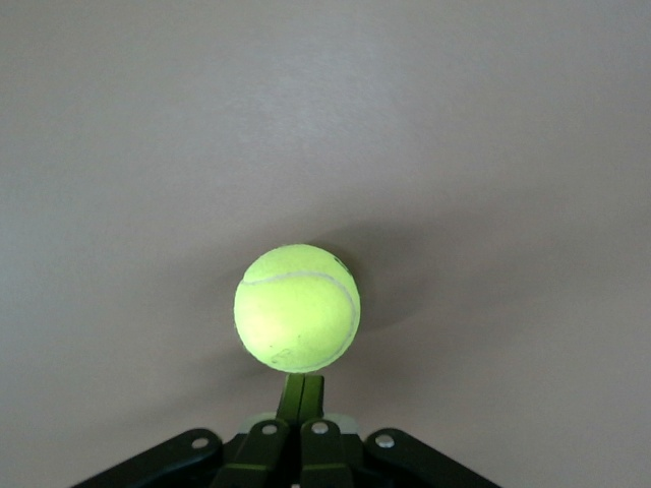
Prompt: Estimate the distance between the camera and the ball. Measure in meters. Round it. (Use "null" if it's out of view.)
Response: 0.18

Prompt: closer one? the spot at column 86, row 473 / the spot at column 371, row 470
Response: spot at column 371, row 470

